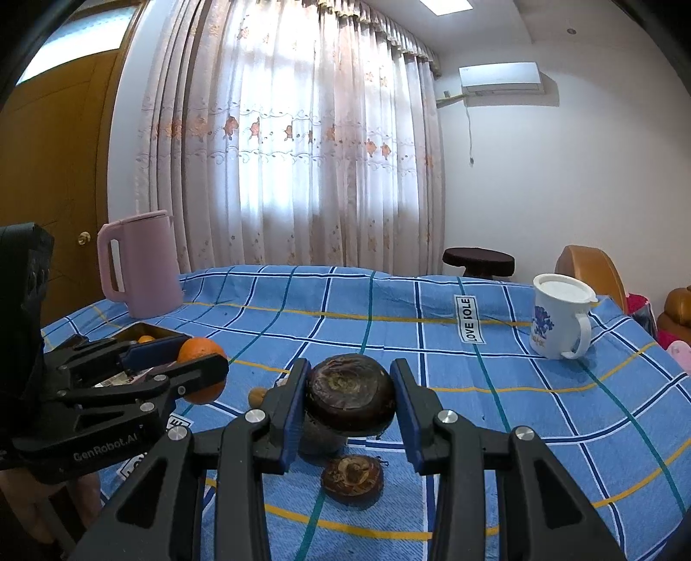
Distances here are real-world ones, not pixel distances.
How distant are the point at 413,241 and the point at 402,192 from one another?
417 mm

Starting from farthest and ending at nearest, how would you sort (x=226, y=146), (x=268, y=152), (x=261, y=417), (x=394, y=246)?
(x=394, y=246) → (x=268, y=152) → (x=226, y=146) → (x=261, y=417)

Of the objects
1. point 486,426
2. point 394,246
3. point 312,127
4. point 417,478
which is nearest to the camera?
point 417,478

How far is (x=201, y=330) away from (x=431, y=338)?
0.355 meters

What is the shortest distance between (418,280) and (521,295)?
18.3 centimetres

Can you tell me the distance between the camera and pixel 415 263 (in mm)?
2163

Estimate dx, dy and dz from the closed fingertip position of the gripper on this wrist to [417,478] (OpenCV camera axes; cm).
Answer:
(4.9, 9.5, 2.5)

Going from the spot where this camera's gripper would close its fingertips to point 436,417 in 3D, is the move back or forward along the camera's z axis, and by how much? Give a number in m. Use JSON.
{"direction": "back", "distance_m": 0.054}

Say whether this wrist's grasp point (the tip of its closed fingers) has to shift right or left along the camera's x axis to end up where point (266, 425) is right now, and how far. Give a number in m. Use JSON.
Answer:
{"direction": "left", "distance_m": 0.027}

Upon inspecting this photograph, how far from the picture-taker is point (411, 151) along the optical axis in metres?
1.888

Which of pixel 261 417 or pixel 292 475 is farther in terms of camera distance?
pixel 292 475

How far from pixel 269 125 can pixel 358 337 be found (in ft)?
4.189

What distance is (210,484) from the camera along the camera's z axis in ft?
0.461

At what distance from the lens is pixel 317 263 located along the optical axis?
1545 mm

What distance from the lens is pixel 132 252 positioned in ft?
1.288

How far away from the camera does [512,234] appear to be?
6.609ft

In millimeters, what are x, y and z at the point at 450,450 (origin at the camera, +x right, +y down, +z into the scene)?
(29, 44, 62)

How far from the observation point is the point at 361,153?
59.89 inches

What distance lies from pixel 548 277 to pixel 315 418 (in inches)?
14.54

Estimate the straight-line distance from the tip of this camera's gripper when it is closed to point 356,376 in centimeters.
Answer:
2.6

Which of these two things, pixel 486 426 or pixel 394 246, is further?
pixel 394 246

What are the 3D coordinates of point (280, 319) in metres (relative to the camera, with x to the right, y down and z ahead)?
(-0.111, 0.036, 0.426)

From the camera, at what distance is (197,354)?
0.485 ft

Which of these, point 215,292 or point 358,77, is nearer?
point 215,292

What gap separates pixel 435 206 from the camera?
7.352ft

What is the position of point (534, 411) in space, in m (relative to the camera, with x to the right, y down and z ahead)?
(0.182, 0.112, 0.195)

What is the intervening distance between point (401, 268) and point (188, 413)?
2.039 metres
